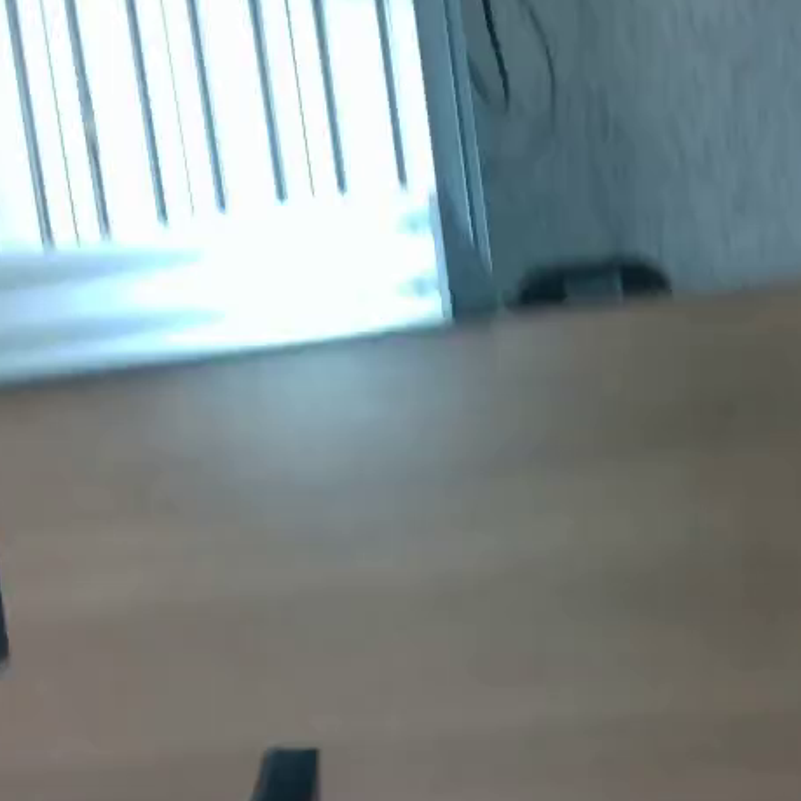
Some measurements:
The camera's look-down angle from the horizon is 82°.
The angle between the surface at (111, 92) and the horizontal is 2°.
